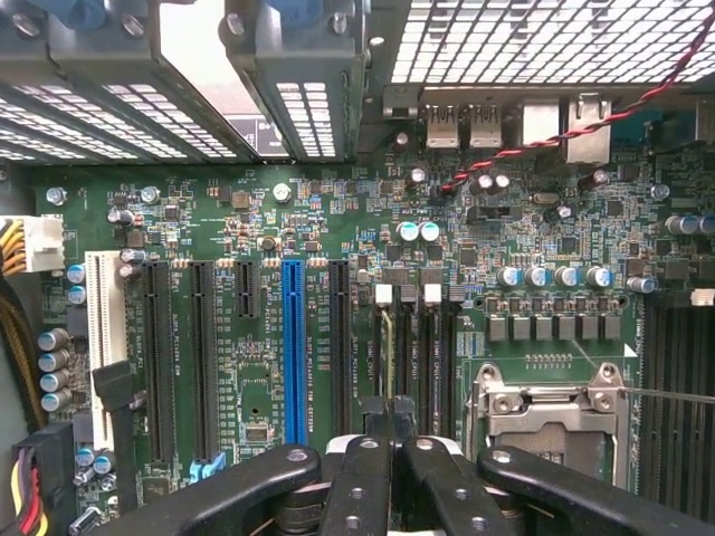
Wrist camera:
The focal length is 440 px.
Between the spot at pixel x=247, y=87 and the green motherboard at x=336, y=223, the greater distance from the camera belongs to the green motherboard at x=336, y=223.
